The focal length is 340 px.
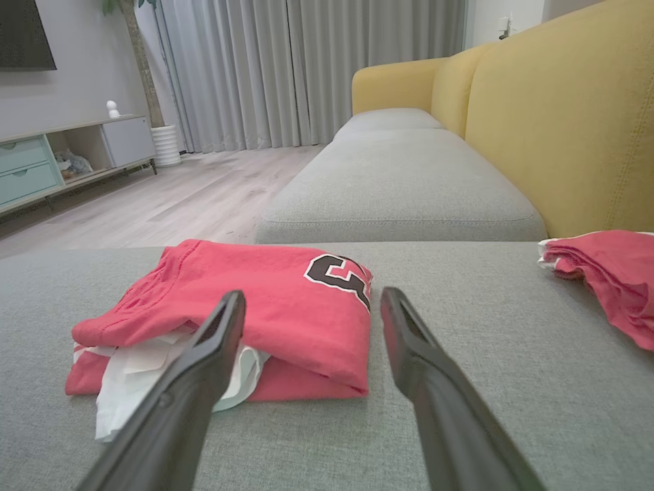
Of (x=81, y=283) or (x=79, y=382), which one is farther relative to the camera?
(x=81, y=283)

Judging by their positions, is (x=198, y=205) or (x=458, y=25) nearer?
(x=198, y=205)

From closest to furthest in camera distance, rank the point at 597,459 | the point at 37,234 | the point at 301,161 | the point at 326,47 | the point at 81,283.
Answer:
the point at 597,459
the point at 81,283
the point at 37,234
the point at 301,161
the point at 326,47

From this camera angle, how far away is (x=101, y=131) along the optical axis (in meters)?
2.351

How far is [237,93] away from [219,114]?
30.6cm

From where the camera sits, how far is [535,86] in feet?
2.504

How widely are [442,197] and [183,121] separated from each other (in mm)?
3836

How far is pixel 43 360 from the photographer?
254 mm

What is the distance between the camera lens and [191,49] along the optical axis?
11.405ft

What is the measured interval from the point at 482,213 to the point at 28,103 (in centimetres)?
282.6

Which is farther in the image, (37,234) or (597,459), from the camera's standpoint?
(37,234)

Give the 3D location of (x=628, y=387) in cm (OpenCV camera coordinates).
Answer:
(18.6, 8.8, 20.4)

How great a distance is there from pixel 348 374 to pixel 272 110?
12.346 ft

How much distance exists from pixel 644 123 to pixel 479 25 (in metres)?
2.552

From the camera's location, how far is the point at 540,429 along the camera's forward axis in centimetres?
18.2

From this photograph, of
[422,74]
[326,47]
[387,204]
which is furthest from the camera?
[326,47]

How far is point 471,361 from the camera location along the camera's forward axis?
0.228m

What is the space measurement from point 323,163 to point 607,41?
61.5 centimetres

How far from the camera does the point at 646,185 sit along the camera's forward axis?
0.470m

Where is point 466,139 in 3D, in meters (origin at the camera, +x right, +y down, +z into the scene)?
(0.560, -0.422, 1.414)

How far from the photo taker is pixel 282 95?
3529mm

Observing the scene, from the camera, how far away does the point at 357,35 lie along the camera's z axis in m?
3.222

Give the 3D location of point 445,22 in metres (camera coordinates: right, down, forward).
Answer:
(1.024, -1.927, 3.079)
